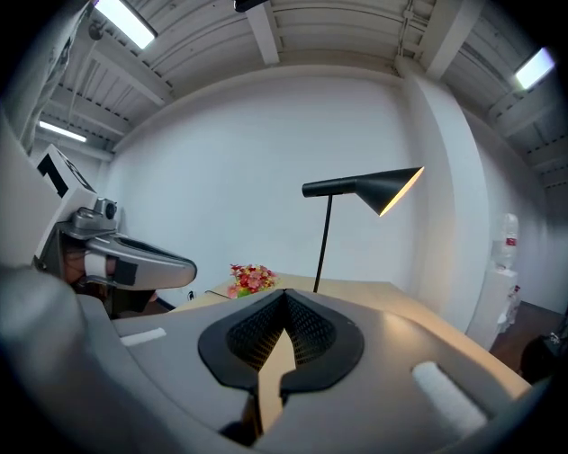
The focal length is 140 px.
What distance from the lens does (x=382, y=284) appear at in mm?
701

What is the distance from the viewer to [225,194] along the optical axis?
1003 mm

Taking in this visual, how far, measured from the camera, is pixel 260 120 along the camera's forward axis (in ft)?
3.15

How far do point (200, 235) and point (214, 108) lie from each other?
4.402 ft

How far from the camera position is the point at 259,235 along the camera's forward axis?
3.083ft

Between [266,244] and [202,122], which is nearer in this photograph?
[266,244]

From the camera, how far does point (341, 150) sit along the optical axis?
840 mm

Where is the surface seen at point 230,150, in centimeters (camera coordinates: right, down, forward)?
(-45.0, -64.5, 100.5)

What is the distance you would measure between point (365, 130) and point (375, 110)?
11.36 inches

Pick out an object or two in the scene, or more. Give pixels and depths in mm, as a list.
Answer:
- lamp [373, 188]: 255 mm

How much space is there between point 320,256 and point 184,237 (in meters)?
1.27

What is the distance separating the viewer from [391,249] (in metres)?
0.76

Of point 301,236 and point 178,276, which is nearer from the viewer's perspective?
point 178,276

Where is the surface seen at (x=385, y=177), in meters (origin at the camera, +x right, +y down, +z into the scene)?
(0.212, -0.102, 0.232)

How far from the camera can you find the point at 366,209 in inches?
31.35

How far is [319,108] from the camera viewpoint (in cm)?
87.0

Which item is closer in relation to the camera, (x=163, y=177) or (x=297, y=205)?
(x=297, y=205)

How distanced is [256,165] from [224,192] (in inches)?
13.13
